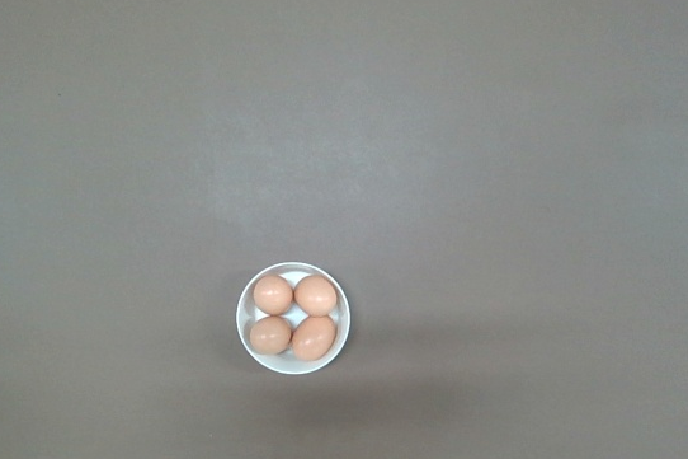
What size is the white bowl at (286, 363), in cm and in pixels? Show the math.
True size: about 12.1 cm
Opposite edges: (236, 318), (349, 318)
Size in pixels = 349 - 236 = 113 px
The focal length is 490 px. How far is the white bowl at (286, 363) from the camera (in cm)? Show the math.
Distance = focal length * true size / size in pixels = 490 * 12.1 / 113 = 52.5 cm
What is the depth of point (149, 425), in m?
0.58
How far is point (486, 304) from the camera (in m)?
0.56
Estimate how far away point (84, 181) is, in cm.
54.4
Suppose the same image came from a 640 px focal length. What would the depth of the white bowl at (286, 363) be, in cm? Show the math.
Distance = focal length * true size / size in pixels = 640 * 12.1 / 113 = 68.5 cm
